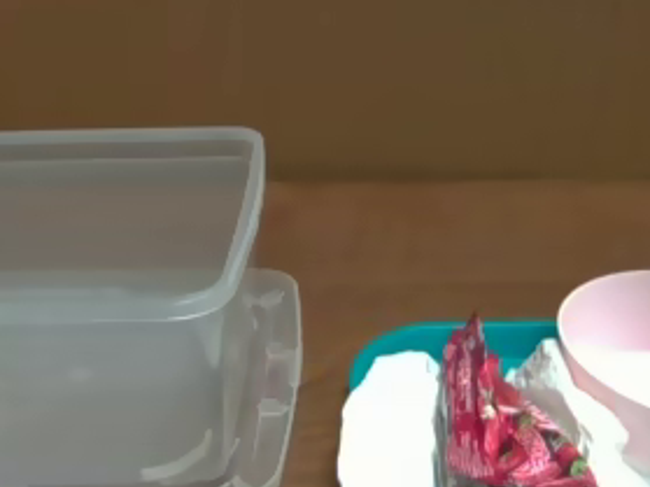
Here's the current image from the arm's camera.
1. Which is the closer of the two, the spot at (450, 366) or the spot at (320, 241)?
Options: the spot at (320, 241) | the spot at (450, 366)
the spot at (450, 366)
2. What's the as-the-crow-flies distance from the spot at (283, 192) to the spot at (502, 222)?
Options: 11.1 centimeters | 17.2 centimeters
17.2 centimeters
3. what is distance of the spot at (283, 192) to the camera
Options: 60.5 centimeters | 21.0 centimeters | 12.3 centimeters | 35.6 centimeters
60.5 centimeters
